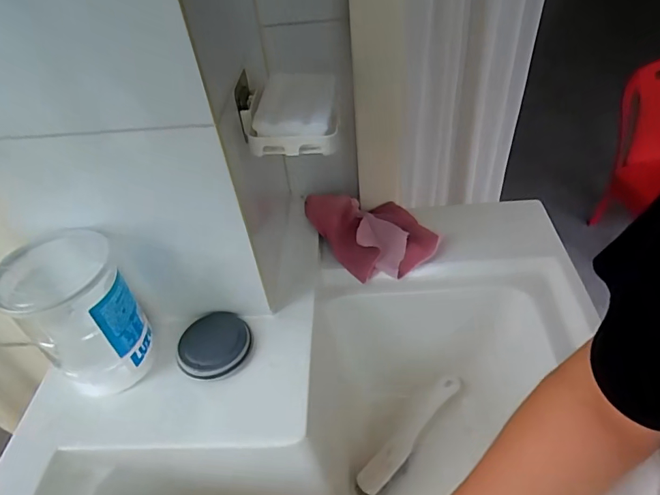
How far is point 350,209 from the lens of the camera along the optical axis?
633 millimetres

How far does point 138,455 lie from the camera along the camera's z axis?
1.441ft

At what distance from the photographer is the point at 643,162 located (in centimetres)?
178.2

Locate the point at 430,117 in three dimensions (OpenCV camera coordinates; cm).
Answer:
(25.8, -33.3, 114.8)

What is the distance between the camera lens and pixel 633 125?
5.560ft

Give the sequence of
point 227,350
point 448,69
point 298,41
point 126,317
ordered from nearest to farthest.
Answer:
point 126,317 < point 227,350 < point 298,41 < point 448,69

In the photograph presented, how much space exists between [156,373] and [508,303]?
1.424 ft

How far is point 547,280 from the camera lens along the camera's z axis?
57.8 cm

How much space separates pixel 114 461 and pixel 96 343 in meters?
0.128

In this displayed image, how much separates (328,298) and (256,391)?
0.179 metres

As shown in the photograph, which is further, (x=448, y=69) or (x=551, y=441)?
(x=448, y=69)

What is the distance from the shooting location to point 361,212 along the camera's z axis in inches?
25.31

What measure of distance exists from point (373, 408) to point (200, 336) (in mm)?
282

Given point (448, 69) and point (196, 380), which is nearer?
point (196, 380)

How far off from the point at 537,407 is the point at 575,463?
0.048 metres

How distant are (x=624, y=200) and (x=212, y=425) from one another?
80.02 inches

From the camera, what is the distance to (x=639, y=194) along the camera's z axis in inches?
74.02

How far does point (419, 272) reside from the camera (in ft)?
1.946

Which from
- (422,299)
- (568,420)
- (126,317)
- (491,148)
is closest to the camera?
(568,420)

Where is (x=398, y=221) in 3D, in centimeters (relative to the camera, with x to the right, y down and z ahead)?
(9.8, -3.7, 63.9)

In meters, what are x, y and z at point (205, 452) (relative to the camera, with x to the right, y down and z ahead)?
(-0.119, 0.196, 0.429)

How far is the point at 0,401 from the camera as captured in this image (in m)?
1.049
